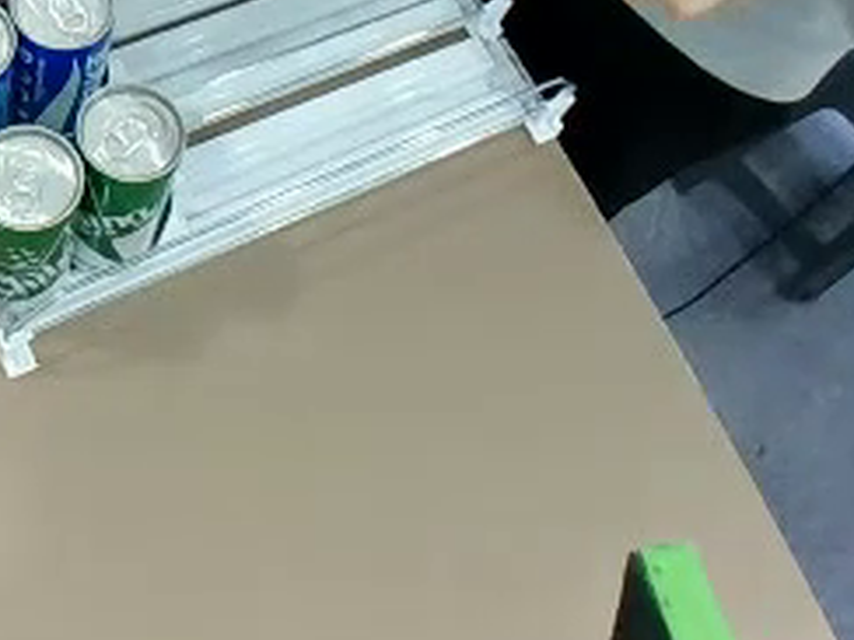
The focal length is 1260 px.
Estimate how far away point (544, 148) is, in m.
0.784
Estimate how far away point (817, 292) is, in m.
1.810
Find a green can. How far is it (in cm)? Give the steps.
Location: (131, 127)
Edge pixels: (84, 173), (174, 176)
Apparent size = sqrt((174 - 84)^2 + (176 - 173)^2) = 90 px
Physical size: about 4.2 cm
Depth = focal length * physical size / apparent size = 1260 * 4.2 / 90 = 58.8 cm
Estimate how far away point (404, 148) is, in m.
0.761
